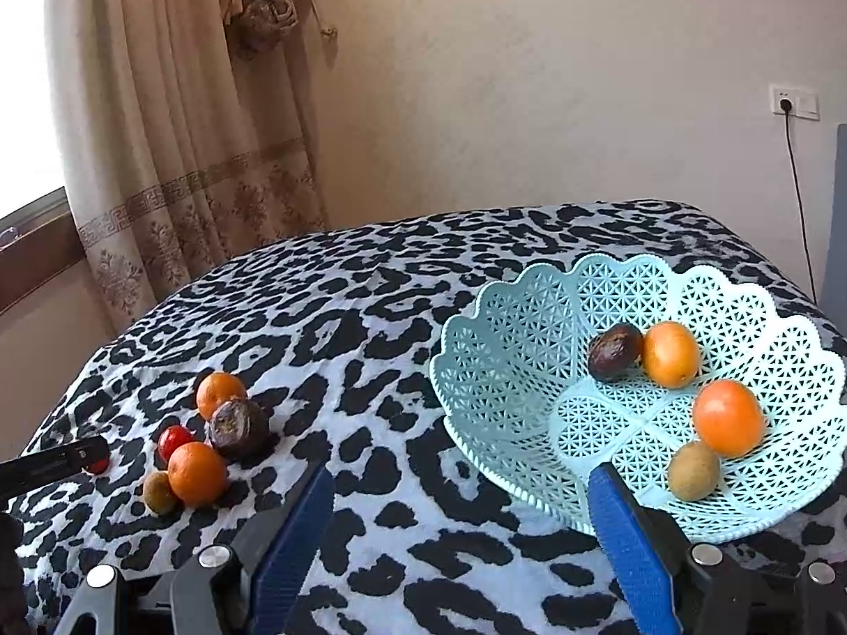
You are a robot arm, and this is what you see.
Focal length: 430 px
Seen from the camera, the curtain at 183,148 lies at a depth of 30 inches.
A gripper closing on the dark fruit at 615,351 needs an opening of about 1 inch.
The distance between the lens and the dark fruit at 615,351 is 9 inches.
Of the pale blue lattice basket at 504,350 and the brownish-green fruit at 693,470, the one in front from the camera's view is the brownish-green fruit.
